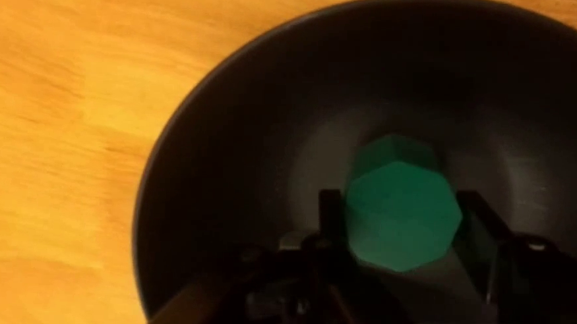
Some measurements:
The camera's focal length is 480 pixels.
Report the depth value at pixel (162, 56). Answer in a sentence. It's about 8.1 inches away.
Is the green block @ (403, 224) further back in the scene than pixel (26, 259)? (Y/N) N
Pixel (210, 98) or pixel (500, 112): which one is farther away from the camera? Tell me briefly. Pixel (500, 112).
